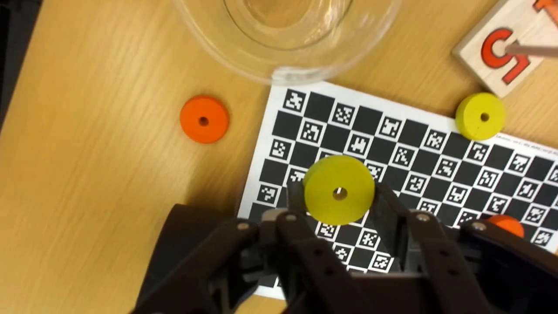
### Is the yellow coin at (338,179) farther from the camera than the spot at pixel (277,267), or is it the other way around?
The yellow coin at (338,179) is further.

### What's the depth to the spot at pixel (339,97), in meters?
Maybe 0.244 m.

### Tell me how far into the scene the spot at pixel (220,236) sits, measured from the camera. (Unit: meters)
0.112 m, roughly.

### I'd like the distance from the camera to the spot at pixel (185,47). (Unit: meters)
The camera is 0.233 m from the spot at pixel (185,47).

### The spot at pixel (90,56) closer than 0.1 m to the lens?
No

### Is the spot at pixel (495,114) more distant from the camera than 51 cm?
No

